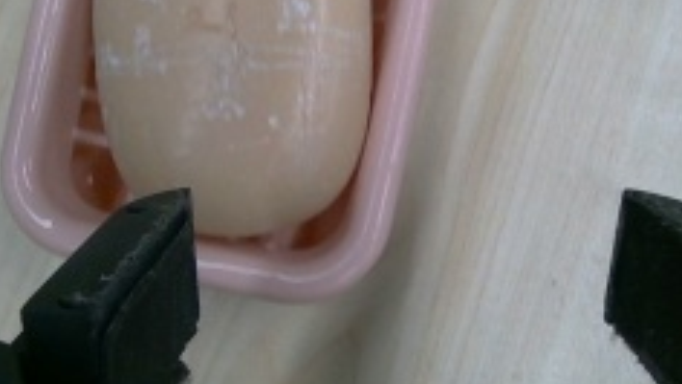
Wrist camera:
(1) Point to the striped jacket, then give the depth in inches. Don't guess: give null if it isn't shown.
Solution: null
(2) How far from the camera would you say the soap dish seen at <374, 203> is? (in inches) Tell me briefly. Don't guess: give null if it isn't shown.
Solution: Looks like 5.1in.
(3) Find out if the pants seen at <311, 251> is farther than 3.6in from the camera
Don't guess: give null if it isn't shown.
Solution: null
